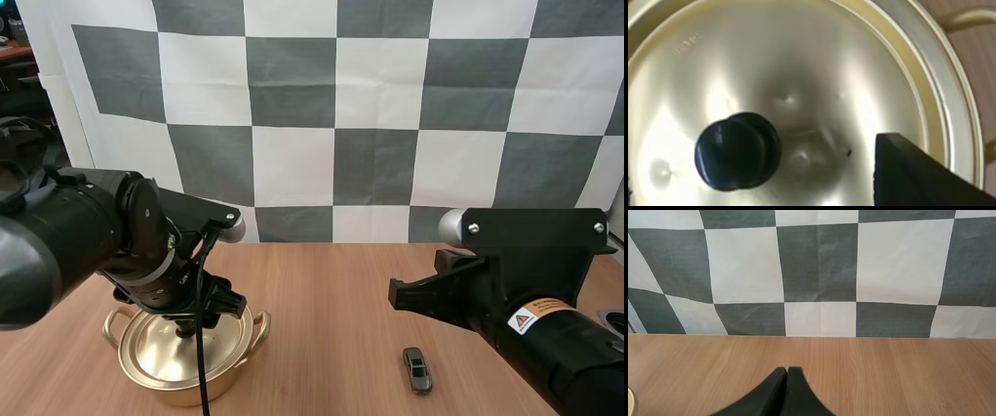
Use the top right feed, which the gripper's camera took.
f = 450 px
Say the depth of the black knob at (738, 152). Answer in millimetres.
roughly 143 millimetres
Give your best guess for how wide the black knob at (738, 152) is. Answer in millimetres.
roughly 30 millimetres
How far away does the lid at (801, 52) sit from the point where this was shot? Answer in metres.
roughly 0.180 metres
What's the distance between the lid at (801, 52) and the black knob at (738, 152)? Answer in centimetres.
roughly 5.2 centimetres
